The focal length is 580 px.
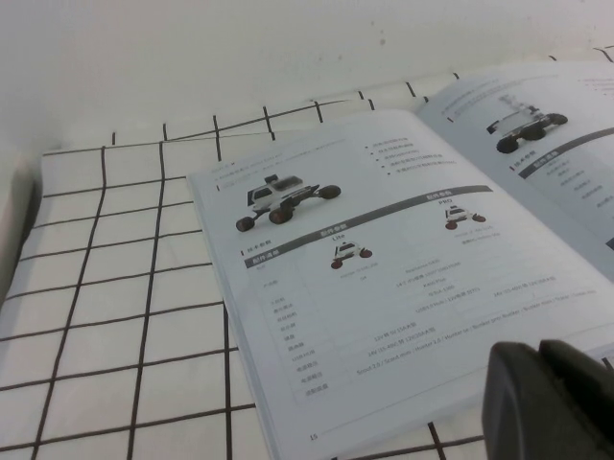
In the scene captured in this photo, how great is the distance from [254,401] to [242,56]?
1.111ft

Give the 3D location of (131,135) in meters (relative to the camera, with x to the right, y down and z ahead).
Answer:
(-0.160, -0.096, 0.545)

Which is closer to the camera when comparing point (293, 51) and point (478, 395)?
point (478, 395)

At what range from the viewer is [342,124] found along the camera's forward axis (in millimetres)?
521

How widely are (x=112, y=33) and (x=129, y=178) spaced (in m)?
0.124

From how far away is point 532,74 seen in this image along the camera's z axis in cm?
53.8

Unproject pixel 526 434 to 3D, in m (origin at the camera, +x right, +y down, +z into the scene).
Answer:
(0.031, 0.028, 0.082)

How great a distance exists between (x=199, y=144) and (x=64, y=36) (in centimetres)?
13.8

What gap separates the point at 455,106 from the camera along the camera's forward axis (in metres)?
0.521

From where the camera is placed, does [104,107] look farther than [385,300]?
Yes

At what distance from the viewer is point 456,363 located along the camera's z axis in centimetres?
30.5

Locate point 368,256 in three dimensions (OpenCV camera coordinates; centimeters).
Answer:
(4.3, 1.2, 37.5)

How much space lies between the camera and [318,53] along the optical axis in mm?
542

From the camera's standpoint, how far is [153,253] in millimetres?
408

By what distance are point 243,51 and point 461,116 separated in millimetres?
203

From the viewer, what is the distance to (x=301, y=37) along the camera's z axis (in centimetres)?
52.9

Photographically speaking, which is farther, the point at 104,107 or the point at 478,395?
the point at 104,107

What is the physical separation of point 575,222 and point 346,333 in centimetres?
17.8

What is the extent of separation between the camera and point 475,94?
52.3 cm

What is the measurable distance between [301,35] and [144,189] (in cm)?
20.0

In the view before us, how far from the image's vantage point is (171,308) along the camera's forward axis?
0.363 meters
